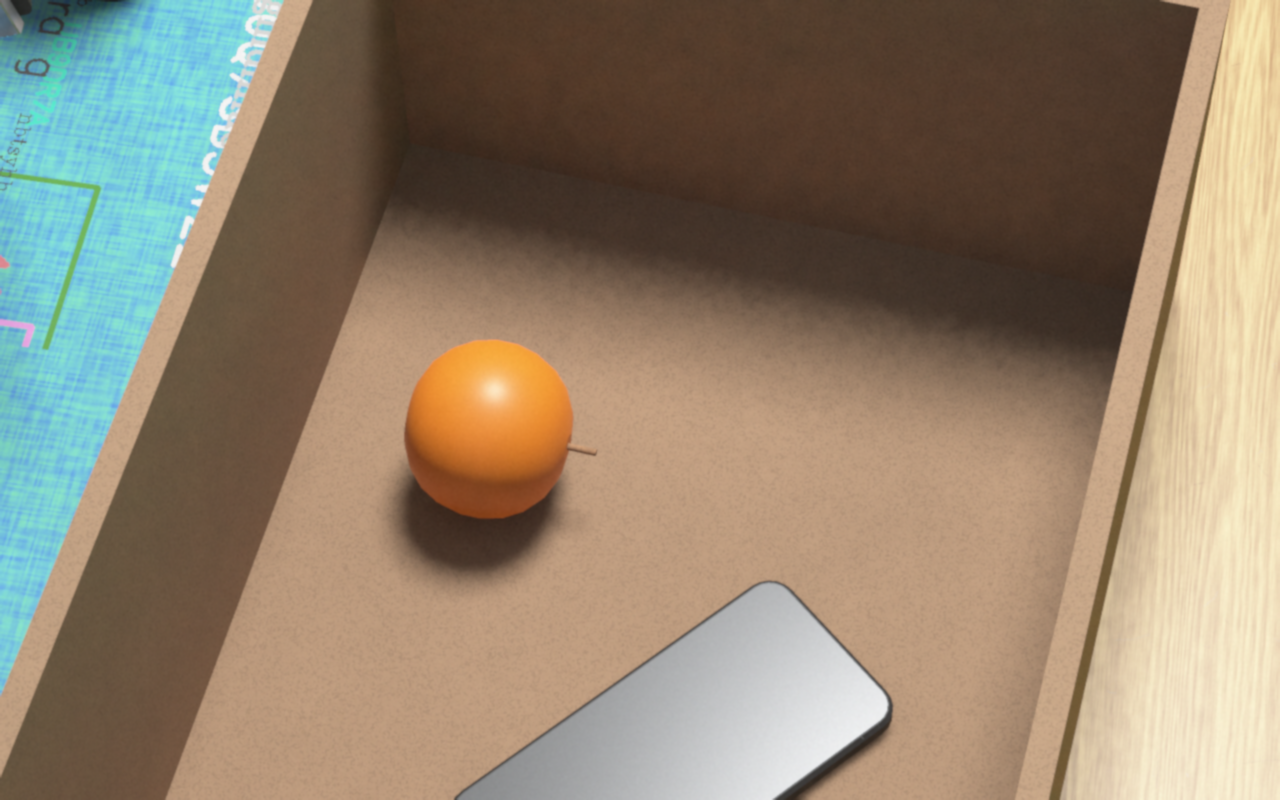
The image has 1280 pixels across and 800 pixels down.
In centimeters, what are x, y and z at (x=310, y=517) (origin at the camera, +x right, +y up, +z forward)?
(-11.6, -4.1, 125.3)

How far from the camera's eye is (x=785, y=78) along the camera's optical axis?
1.245 metres

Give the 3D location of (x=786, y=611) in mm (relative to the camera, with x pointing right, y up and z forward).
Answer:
(50, -73, 1219)

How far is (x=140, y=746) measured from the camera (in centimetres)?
115.1

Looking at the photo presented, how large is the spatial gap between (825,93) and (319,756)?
290 mm

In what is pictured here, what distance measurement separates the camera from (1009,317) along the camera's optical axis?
1292 millimetres

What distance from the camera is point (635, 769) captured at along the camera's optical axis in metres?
1.188

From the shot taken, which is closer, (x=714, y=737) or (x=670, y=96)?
(x=714, y=737)

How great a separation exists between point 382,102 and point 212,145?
0.092m

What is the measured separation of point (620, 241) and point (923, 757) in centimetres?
23.7

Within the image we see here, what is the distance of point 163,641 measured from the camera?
3.778ft

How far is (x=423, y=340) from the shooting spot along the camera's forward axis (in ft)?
4.239

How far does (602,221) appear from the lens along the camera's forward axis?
4.327ft

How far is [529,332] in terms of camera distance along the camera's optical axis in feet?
4.242

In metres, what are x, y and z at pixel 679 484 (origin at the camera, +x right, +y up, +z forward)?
(0.014, -0.030, 1.257)

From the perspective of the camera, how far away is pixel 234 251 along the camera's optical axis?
44.75 inches

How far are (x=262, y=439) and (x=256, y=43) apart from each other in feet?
0.703

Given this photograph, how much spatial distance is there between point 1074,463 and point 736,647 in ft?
0.471

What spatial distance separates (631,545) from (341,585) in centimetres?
10.2
